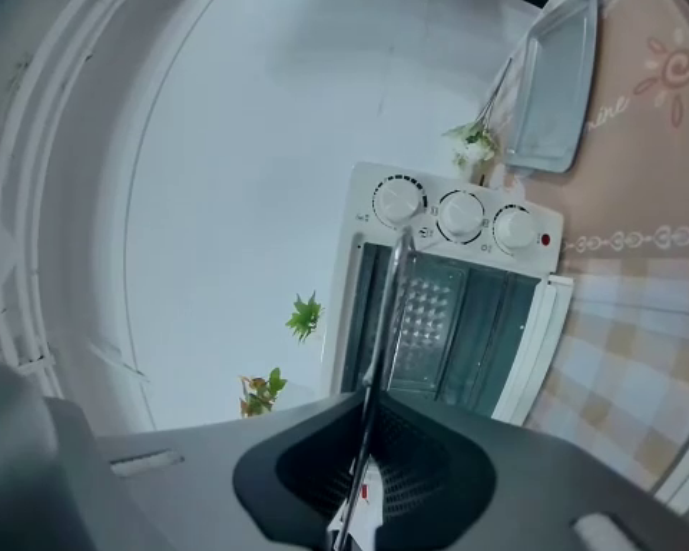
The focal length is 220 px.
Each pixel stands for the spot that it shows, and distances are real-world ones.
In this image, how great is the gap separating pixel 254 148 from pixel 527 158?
2.447ft

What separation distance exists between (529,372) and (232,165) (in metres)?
0.905

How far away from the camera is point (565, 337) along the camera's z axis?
0.522 feet

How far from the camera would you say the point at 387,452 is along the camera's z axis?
0.082 m

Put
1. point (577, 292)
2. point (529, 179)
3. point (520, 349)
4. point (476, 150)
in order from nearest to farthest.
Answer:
point (577, 292)
point (520, 349)
point (529, 179)
point (476, 150)

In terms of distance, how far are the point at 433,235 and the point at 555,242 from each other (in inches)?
5.70

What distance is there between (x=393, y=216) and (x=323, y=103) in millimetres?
643

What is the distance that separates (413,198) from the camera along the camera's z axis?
0.619 ft

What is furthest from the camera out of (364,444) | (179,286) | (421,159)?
(179,286)

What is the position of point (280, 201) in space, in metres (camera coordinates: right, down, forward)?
(-0.200, -0.228, 0.651)

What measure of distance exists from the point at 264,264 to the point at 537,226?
684 mm

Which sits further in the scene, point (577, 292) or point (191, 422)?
point (191, 422)

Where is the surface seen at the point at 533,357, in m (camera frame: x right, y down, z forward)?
(0.211, 0.091, 0.179)

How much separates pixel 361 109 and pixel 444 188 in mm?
577

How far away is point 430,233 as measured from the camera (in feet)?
0.643

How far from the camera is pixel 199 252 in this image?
72.4 centimetres

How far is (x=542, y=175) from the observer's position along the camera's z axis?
0.233m

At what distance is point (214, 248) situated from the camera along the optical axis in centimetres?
71.0

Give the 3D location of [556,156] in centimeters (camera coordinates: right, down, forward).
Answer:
(28.8, -17.5, 19.8)

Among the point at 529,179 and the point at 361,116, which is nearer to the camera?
the point at 529,179

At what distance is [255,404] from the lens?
30.0 cm

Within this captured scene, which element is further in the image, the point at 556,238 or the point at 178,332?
the point at 178,332

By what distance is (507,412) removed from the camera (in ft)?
0.632
